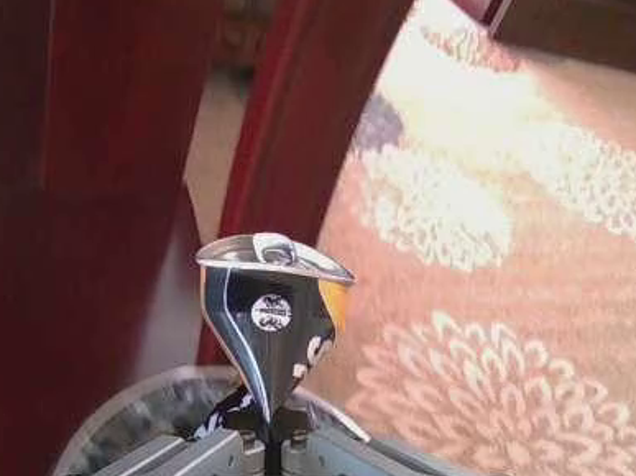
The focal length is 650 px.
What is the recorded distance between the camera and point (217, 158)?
1122 millimetres

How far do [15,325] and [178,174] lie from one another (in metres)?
0.316

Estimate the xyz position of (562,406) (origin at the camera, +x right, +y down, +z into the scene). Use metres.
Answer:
(0.336, 0.235, 0.929)

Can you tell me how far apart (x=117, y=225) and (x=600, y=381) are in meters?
0.733

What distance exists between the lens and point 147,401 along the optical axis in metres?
0.392

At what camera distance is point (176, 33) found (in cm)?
72.9

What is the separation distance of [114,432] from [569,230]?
1.132m

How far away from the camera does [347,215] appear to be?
111.5 cm

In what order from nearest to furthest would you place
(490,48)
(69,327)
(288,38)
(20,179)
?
(288,38) → (69,327) → (20,179) → (490,48)

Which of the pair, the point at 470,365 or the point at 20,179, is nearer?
the point at 20,179

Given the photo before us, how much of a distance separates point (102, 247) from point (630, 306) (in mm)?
909

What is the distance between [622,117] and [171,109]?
151.7 centimetres

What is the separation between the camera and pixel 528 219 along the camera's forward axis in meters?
1.307

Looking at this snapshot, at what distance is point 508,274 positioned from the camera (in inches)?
44.60

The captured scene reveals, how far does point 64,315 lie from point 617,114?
172.4 cm

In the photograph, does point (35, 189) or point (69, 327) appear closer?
point (69, 327)

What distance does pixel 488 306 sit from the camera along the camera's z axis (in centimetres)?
104.9

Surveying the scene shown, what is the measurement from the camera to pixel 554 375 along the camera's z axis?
0.974 metres

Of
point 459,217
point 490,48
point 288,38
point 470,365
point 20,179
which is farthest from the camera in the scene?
point 490,48

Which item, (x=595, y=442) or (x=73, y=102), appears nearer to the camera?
(x=73, y=102)

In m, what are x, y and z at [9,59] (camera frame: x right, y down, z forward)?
(-0.340, -0.198, 0.680)

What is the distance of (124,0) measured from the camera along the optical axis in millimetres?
684

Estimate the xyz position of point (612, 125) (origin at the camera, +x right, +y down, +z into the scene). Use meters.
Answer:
(0.773, -0.297, 1.840)
